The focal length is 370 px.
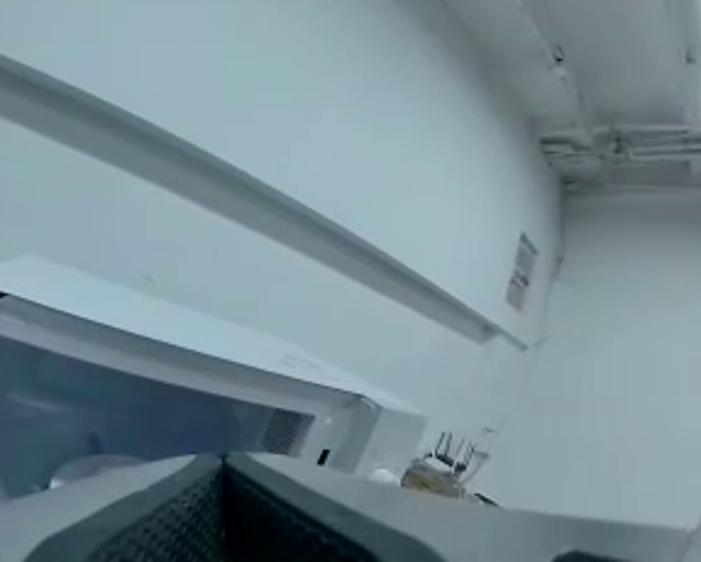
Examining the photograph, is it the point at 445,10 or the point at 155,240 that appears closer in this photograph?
the point at 155,240

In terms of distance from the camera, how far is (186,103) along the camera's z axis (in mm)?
1081

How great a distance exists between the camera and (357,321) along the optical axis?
198.4 centimetres

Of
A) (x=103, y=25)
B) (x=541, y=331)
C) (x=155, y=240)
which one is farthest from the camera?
(x=541, y=331)

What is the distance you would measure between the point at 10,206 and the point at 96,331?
1.14m

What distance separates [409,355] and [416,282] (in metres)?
0.45

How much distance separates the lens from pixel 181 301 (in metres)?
1.31

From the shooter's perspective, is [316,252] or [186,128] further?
[316,252]

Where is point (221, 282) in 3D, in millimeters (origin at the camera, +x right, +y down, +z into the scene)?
(-513, 6, 1418)

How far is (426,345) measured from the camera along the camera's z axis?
96.12 inches

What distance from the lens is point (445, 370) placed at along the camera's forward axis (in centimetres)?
266.1

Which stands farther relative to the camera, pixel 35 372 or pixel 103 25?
pixel 103 25

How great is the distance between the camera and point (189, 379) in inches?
9.94

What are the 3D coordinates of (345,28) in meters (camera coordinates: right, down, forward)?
(0.044, -1.138, 1.523)

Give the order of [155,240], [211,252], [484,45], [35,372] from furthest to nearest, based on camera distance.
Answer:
[484,45]
[211,252]
[155,240]
[35,372]

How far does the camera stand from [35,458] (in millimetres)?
282

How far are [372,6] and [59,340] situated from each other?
2023 mm

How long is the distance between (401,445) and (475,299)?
2255mm

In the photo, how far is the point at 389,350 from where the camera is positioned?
7.212 feet

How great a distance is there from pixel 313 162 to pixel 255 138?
281 millimetres

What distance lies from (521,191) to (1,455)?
3179 millimetres

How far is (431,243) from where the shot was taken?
81.72 inches

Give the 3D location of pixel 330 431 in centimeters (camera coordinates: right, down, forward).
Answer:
(-1.4, 14.6, 35.1)
